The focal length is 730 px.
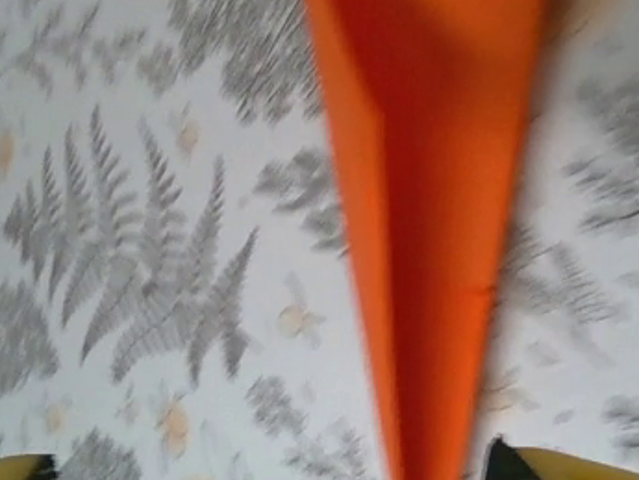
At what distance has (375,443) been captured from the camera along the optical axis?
202mm

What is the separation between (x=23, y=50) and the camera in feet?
1.007

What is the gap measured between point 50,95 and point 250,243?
0.422ft

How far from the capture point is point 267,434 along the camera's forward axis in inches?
8.94

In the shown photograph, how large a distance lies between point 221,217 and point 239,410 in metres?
0.062

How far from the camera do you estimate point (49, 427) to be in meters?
0.305

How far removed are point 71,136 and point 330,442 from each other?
6.41 inches

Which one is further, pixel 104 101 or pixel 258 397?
pixel 104 101

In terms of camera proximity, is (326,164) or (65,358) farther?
(65,358)

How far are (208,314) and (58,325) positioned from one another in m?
0.093

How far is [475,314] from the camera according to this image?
176 millimetres

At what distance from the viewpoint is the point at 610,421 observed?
164mm

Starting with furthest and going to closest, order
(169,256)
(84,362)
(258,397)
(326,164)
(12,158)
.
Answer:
(12,158) > (84,362) > (169,256) > (258,397) > (326,164)

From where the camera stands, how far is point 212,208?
0.238m

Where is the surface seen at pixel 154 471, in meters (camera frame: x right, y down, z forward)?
(-0.060, 0.084, 0.262)

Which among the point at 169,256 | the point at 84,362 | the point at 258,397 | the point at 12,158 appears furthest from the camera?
the point at 12,158

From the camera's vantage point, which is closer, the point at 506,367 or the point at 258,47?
the point at 506,367

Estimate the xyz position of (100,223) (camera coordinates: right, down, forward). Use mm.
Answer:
(-85, -7, 276)

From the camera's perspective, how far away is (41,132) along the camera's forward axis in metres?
0.301

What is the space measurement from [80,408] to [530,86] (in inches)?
8.50

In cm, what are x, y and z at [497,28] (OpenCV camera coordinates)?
(4.1, -4.9, 16.8)

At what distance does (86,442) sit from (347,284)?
14.8 cm

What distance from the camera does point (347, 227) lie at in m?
0.200
